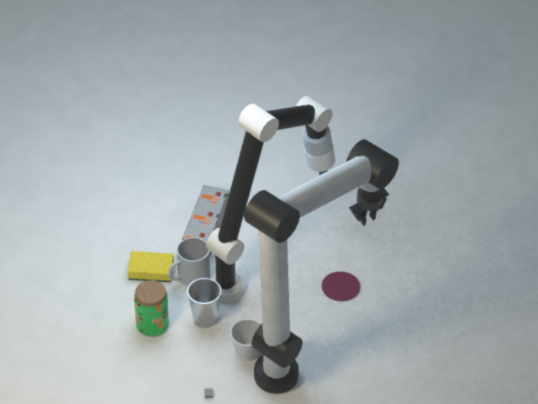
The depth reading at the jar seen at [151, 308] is 13.6 ft.
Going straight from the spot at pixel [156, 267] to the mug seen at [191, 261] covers 0.4 ft.
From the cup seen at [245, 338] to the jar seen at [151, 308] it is 0.8 ft.
